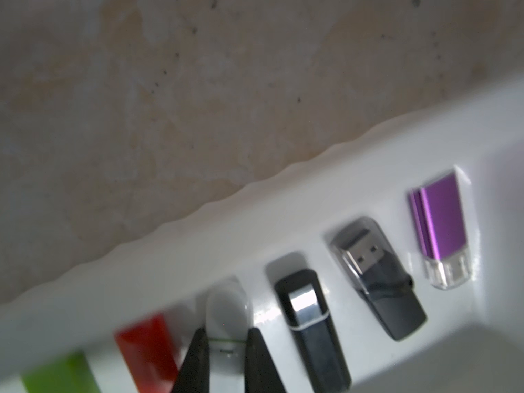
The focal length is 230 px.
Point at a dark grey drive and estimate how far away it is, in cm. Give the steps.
Pixel: (376, 283)
Opposite edges: (346, 226), (414, 331)
Size in pixels = √((414 - 346)² + (331 - 226)²) = 125 px
True size ≈ 5.1 cm
Depth = focal length · true size / size in pixels = 230 · 5.1 / 125 = 9.4 cm
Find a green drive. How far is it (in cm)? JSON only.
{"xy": [61, 383], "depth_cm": 8.6}
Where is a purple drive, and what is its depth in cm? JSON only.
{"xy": [441, 222], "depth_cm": 9.0}
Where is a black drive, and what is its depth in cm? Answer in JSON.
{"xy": [311, 332], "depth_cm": 9.0}
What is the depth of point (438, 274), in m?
0.096
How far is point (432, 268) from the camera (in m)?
0.096
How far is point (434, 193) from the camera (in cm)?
8.8
